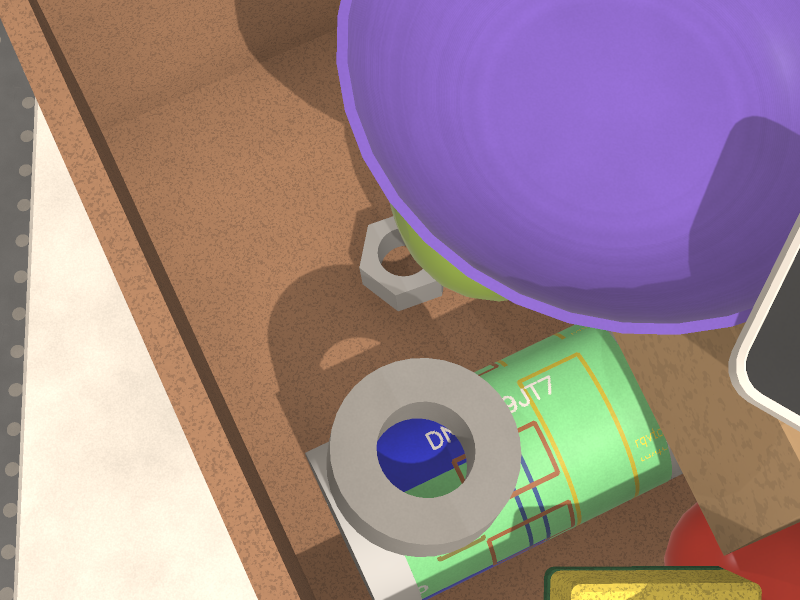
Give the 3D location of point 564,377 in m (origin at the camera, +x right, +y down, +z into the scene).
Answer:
(0.056, 0.026, 0.521)

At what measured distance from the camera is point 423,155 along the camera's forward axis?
0.44 meters

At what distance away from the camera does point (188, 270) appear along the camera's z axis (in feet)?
2.01

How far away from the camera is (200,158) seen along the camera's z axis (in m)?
0.63

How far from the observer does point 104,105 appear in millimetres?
624

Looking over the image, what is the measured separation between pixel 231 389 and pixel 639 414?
0.17m

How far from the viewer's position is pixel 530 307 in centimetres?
39.6

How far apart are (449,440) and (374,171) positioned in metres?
0.14

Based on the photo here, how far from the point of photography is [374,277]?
1.934 feet

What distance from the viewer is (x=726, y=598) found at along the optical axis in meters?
0.46

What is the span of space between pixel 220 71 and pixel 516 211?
237mm

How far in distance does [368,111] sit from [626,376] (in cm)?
15.1

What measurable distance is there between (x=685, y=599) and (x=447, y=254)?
14.1 cm

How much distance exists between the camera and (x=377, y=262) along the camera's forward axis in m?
0.59

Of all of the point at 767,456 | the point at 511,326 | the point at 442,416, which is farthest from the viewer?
the point at 511,326

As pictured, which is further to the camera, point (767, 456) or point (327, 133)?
point (327, 133)

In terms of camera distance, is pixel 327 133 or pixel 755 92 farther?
pixel 327 133

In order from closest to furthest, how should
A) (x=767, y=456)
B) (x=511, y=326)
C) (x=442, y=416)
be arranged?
(x=767, y=456)
(x=442, y=416)
(x=511, y=326)

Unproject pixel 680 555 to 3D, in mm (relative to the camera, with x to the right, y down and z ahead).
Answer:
(94, 86, 512)

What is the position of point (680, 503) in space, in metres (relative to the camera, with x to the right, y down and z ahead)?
(0.104, 0.076, 0.567)

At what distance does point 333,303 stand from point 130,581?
13.3 centimetres

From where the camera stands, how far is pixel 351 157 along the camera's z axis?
62.9 cm
